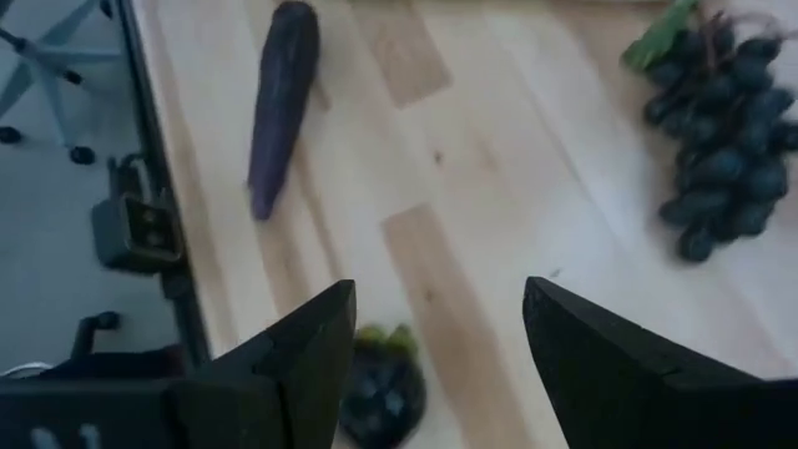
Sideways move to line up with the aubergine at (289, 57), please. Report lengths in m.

0.09 meters to the left

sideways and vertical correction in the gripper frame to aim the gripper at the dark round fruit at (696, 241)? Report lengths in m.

0.15 meters to the right, then 0.03 meters down

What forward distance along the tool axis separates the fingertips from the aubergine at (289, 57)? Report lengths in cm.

22 centimeters

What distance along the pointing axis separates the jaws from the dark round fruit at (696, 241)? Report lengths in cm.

11 centimeters

